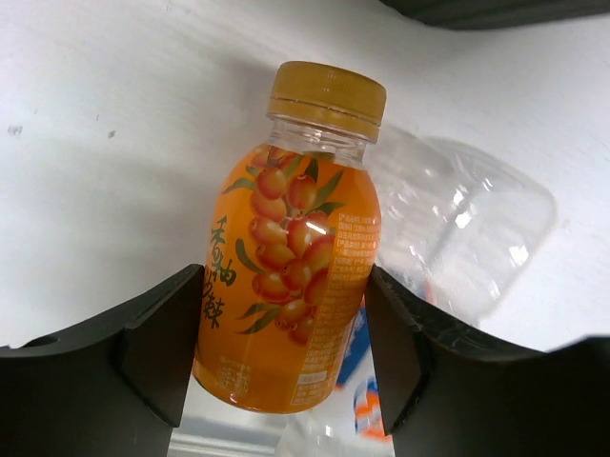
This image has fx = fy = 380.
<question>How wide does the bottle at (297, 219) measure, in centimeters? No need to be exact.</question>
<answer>around 6 cm</answer>
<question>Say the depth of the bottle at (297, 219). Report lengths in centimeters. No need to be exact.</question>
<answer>around 11 cm</answer>
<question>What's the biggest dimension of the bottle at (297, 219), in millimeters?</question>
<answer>around 109 mm</answer>
